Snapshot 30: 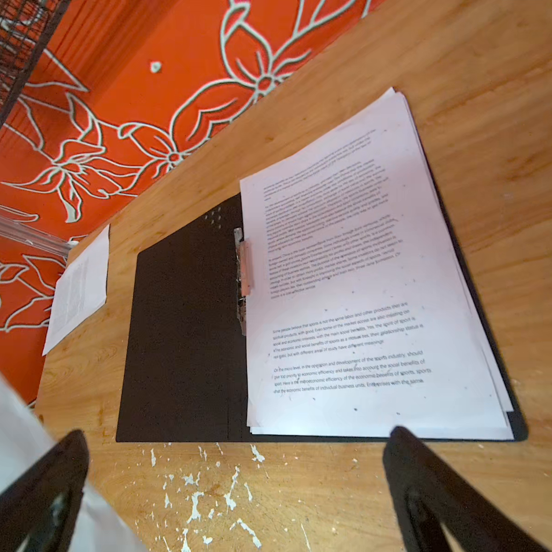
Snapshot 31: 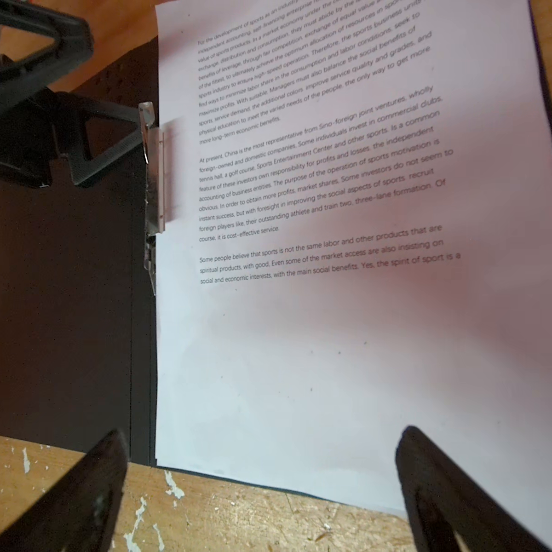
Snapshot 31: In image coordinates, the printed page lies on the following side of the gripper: right.
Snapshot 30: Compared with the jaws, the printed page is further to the right in the image.
